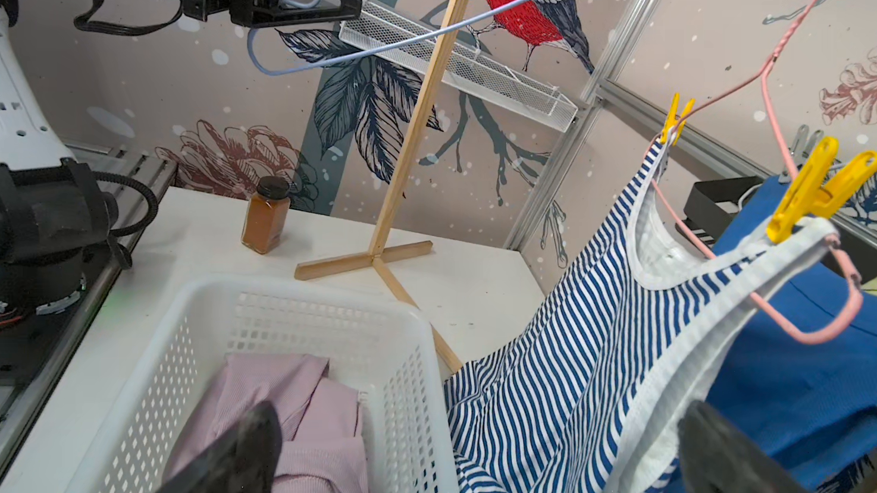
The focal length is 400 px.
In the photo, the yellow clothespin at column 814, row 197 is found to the right of the gripper.
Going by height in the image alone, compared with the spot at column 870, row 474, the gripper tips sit higher.
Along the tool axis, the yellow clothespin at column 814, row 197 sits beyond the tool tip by 5 in.
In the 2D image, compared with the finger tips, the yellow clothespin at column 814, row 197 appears higher.
